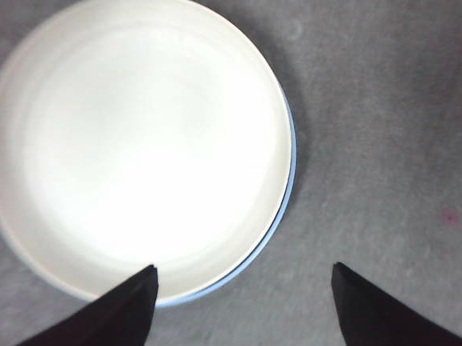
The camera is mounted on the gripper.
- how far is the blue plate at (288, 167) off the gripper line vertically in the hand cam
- 1 millimeter up.
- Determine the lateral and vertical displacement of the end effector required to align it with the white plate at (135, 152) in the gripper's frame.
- 81 millimeters to the left and 2 millimeters up.
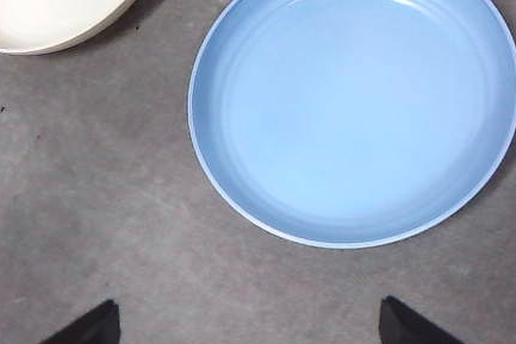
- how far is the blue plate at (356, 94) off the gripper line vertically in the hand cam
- 2 millimeters up.
